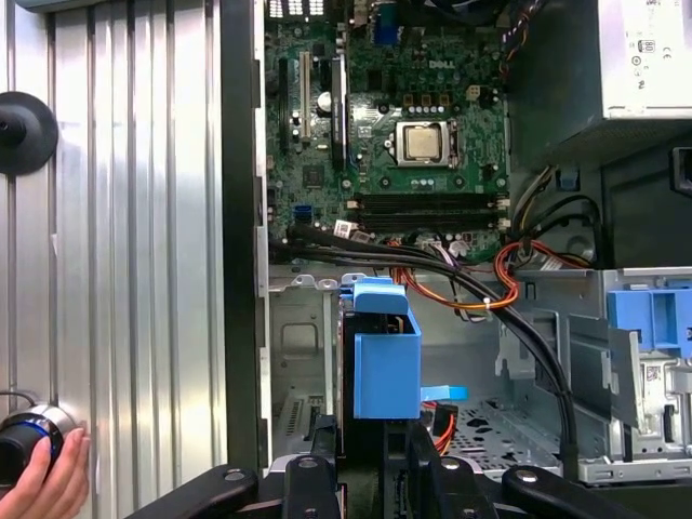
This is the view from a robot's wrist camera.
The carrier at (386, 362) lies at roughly 4.9 inches from the camera.
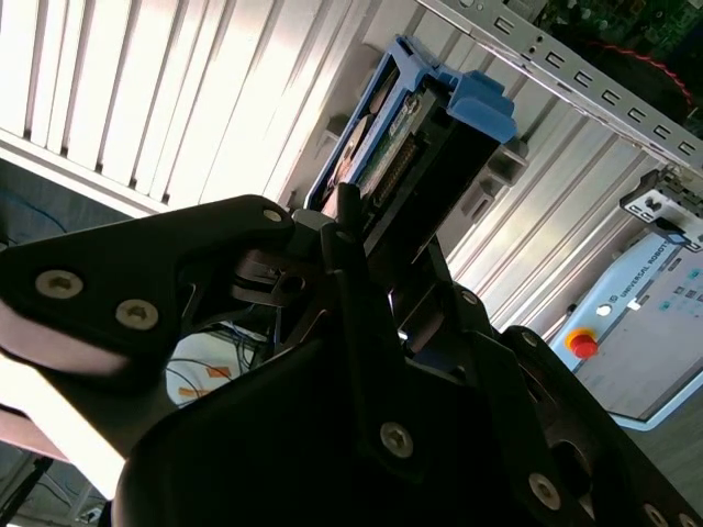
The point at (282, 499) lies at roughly 2.3 inches from the camera.
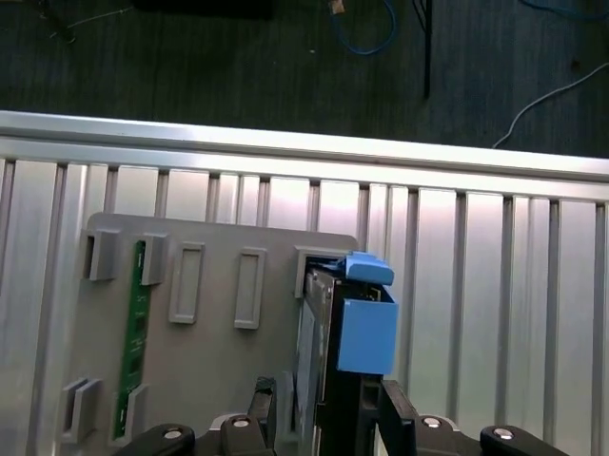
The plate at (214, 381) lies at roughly 10.9 inches from the camera.
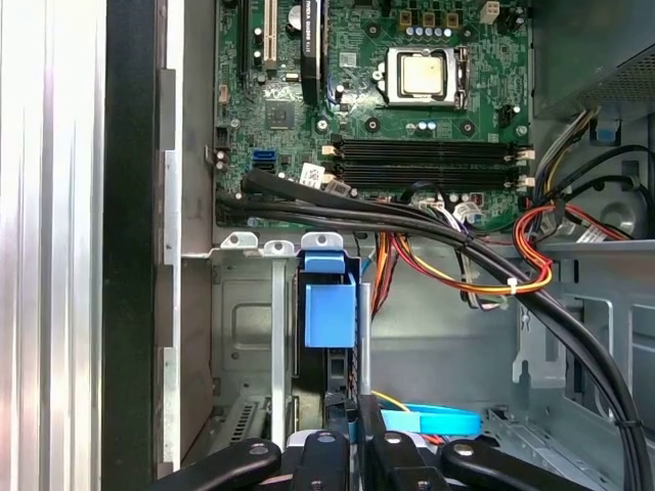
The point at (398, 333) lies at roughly 13.0 inches from the camera.
